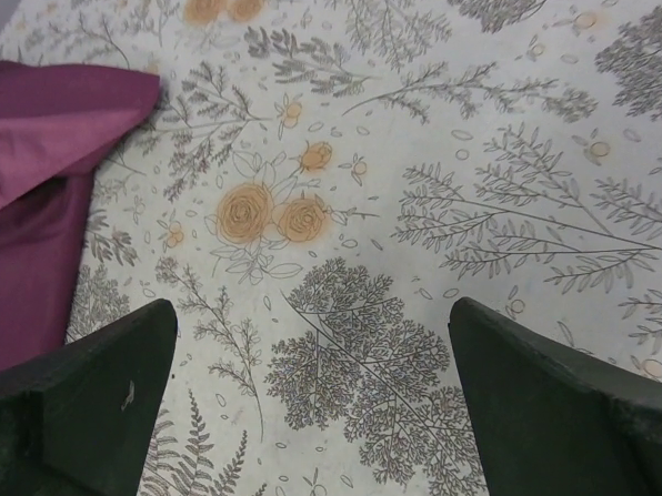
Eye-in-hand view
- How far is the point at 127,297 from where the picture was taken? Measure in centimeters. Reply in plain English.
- Along the camera's viewing axis, the point at 127,297 is 30.8 centimeters out.
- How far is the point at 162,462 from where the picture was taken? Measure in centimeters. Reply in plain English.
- Along the camera's viewing axis, the point at 162,462 is 26.5 centimeters out.
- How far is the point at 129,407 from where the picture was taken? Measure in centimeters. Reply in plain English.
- Along the camera's viewing axis, the point at 129,407 is 11.1 centimeters out.
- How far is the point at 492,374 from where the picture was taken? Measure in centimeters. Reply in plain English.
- Along the camera's viewing axis, the point at 492,374 is 11.5 centimeters out.
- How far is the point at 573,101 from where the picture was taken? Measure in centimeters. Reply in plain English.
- Along the camera's viewing axis, the point at 573,101 is 23.7 centimeters out.
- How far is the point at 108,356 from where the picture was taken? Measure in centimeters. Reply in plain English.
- Along the camera's viewing axis, the point at 108,356 is 10.0 centimeters out.
